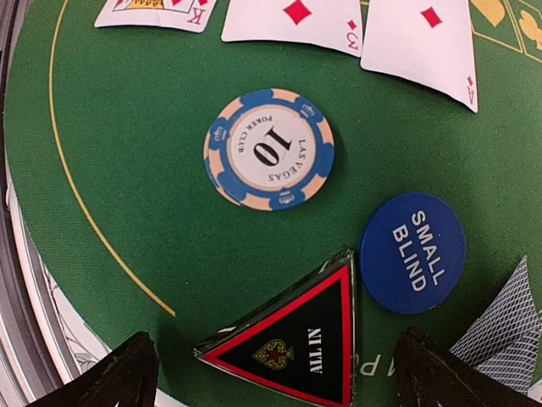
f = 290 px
Distance from the claw tips to the dark red-edged triangular marker located at (292, 347) is estimated at 0.6 cm.
